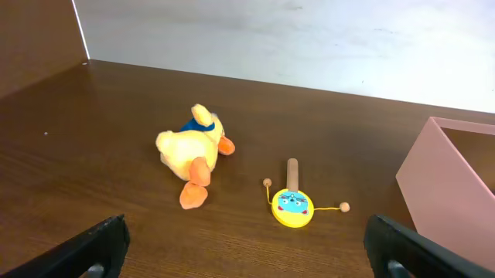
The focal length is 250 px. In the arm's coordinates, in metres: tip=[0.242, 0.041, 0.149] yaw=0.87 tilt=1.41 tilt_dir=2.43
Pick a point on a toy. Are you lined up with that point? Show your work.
Toy: at (189, 147)
Spot straight below the gripper: below the picture
Error right in the picture ≈ -0.064 m
Error up in the picture ≈ 0.186 m
Picture right, in the arm's axes = (cos(yaw), sin(yaw)) = (cos(0.87), sin(0.87)) = (0.645, 0.764)
Picture up, in the arm's axes = (-sin(yaw), cos(yaw)) = (-0.764, 0.645)
Move = error right × picture right + error up × picture up = -0.064 × (0.645, 0.764) + 0.186 × (-0.764, 0.645) = (-0.183, 0.071) m
Target = tip + move = (0.242, 0.041) + (-0.183, 0.071) = (0.059, 0.112) m
Length of the move = √((-0.183)² + 0.071²) = 0.196 m
Lined up (within 0.02 m)? 0.196 ≥ 0.02, so no
